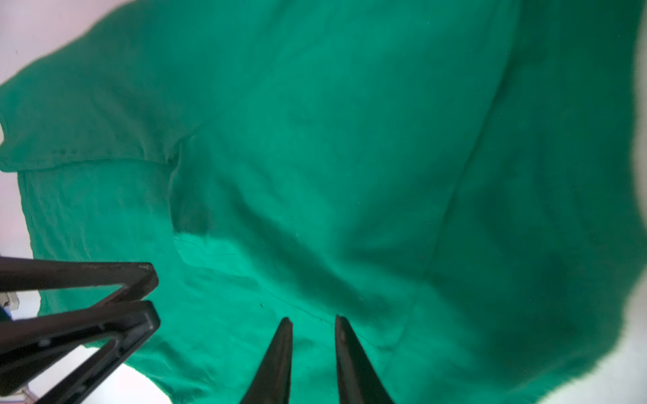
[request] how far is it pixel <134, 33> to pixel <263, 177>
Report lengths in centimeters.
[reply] Approximately 16.0 cm.
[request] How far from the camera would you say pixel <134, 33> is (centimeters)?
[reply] Approximately 17.8 cm.
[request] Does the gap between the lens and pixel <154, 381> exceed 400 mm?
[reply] Nope.
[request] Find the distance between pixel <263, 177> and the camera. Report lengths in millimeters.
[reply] Approximately 140 mm.
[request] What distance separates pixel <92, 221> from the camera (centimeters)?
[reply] Approximately 24.9 cm.
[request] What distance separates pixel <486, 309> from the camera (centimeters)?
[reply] Approximately 10.1 cm.
